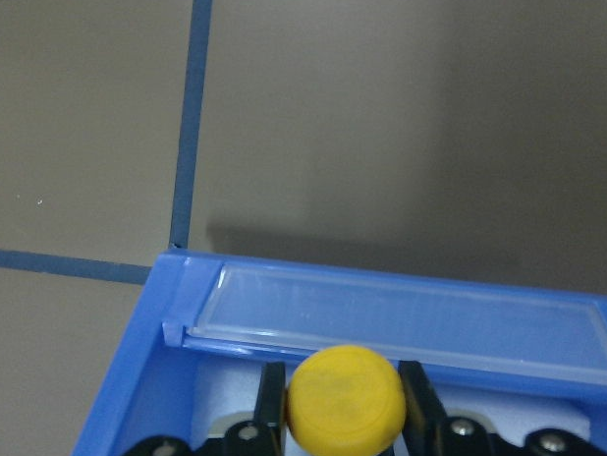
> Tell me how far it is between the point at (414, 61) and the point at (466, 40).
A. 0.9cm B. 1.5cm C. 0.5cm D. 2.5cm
D
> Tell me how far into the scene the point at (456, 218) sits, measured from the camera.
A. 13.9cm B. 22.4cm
B
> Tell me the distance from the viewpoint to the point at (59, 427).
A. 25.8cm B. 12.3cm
A
